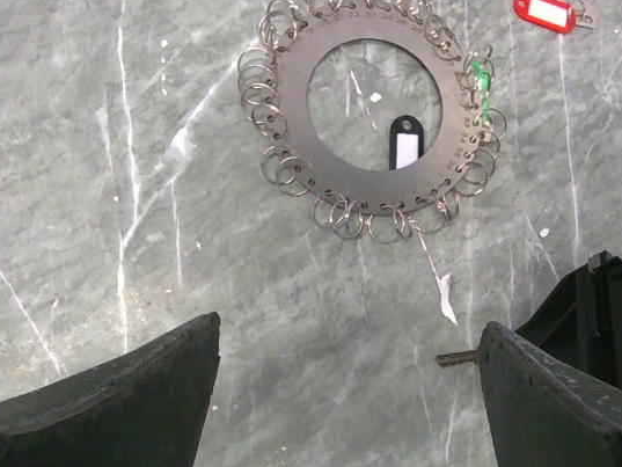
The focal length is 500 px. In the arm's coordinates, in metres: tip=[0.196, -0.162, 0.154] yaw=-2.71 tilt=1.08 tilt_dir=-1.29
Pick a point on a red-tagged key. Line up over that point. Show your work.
Red-tagged key: at (539, 9)
Spot straight below the gripper: (290, 339)
Error right in the image ~ 0.164 m
Error up in the image ~ 0.235 m
Image right, in the arm's axes = (cos(yaw), sin(yaw)) = (cos(-2.71), sin(-2.71)) = (-0.908, -0.418)
Image up, in the arm's axes = (-sin(yaw), cos(yaw)) = (0.418, -0.908)
Move = error right * image right + error up * image up = 0.164 * (-0.908, -0.418) + 0.235 * (0.418, -0.908) = (-0.051, -0.282) m
Goal = tip + move = (0.196, -0.162) + (-0.051, -0.282) = (0.145, -0.444) m
Length of the move = sqrt((-0.051)**2 + (-0.282)**2) = 0.287 m
Lined up already (within 0.02 m)? 0.287 >= 0.02, so no
